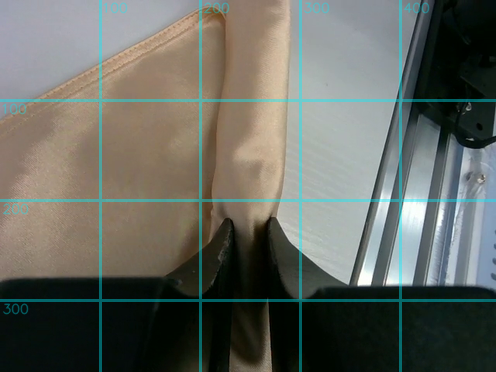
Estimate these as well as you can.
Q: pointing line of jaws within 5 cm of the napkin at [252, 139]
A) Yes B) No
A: A) Yes
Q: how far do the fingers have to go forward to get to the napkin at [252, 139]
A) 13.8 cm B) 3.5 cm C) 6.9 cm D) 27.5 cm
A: B) 3.5 cm
